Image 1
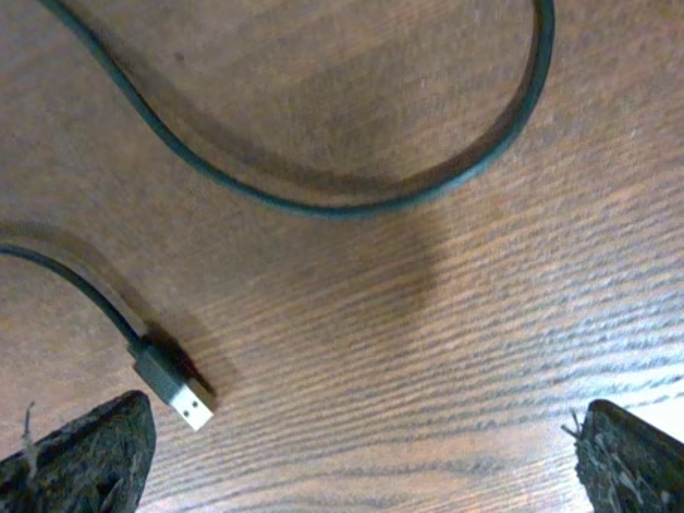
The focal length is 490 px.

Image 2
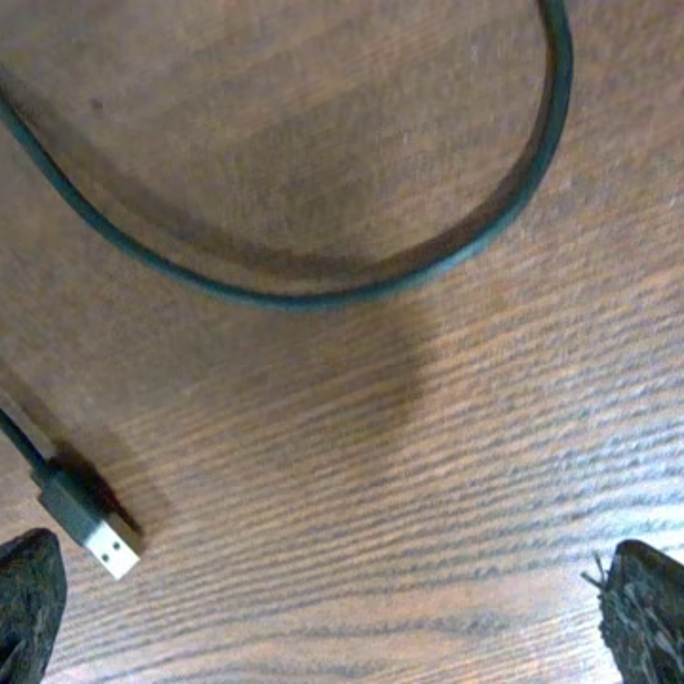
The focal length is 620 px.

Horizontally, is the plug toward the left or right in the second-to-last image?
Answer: left
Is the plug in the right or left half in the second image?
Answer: left
